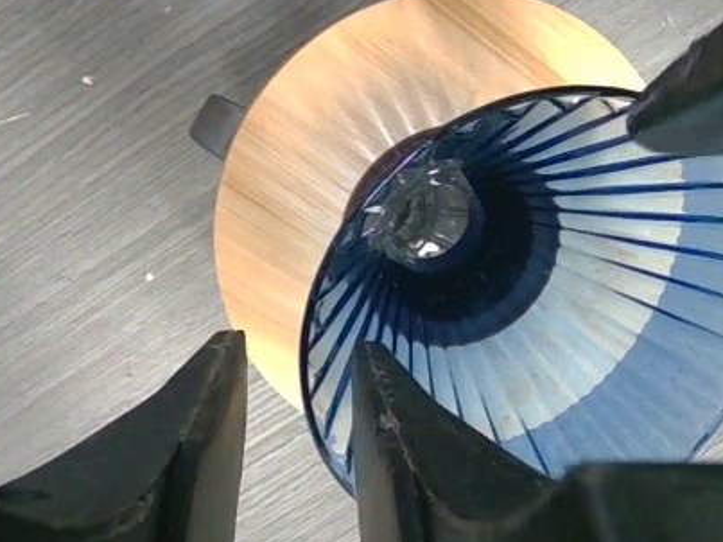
Between the point at (106, 42) and the point at (698, 397), the one lying at greater depth is the point at (106, 42).
The range from the camera to the point at (45, 122) is 25.9 cm.
Measured in 3D, the distance from the point at (106, 42) to the point at (506, 248) is 15.2 cm.
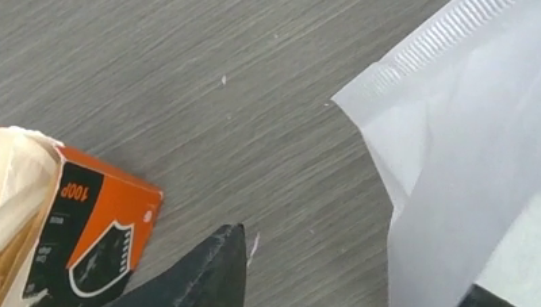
Between the point at (69, 265) and the point at (364, 233), the one lying at greater depth is the point at (364, 233).
The range from the camera to the point at (225, 199) is 41.0 cm.
Measured in 3D, the distance from the point at (364, 233) to the point at (69, 265) is 18.4 cm.
